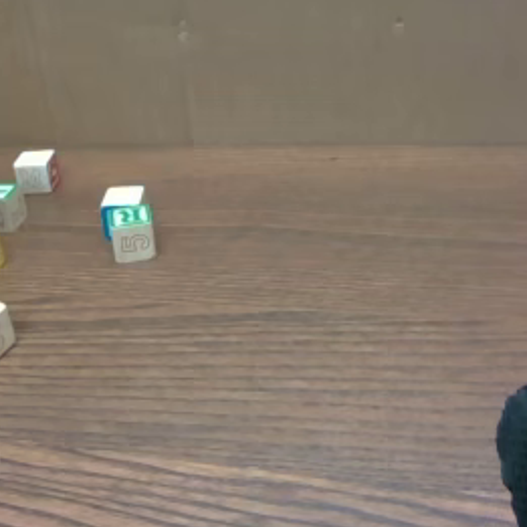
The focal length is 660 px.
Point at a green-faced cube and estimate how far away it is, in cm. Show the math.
Location: (134, 217)
Edge pixels: (129, 207), (134, 261)
Size in the image = sqrt((134 - 129)**2 + (261 - 207)**2) = 54 px
True size ~ 4.0 cm
Distance = focal length * true size / size in the image = 660 * 4.0 / 54 = 48.9 cm
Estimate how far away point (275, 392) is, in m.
0.346
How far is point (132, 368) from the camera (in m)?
0.375
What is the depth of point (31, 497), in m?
0.303
